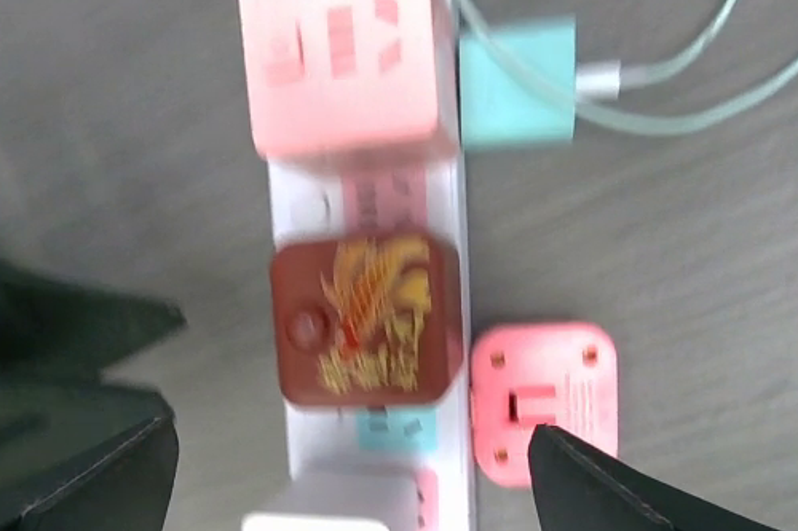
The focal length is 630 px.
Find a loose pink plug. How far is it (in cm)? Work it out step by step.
Position in the image: (545, 401)
Opposite edges: (471, 405), (618, 405)
Size in pixels = 618 - 471 = 147 px
Actual size: about 5.7 cm
Depth = focal length * actual size / size in pixels = 630 * 5.7 / 147 = 24.4 cm
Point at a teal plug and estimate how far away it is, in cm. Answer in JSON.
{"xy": [519, 82], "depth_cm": 23.0}
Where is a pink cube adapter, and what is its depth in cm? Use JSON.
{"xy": [343, 58], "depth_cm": 18.5}
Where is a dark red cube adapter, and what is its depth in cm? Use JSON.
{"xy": [364, 321], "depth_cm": 19.4}
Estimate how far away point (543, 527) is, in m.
0.14
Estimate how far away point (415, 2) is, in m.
0.18
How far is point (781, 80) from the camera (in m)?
0.23
